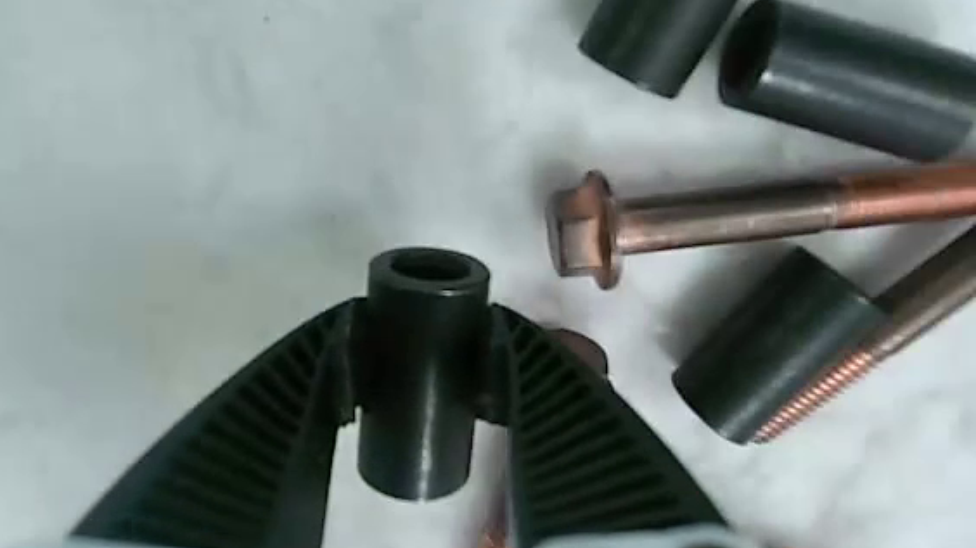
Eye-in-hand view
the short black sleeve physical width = 2.0 centimetres
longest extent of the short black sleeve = 4.1 centimetres
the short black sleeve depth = 12.0 centimetres
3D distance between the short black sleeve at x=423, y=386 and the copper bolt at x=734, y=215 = 6.0 centimetres
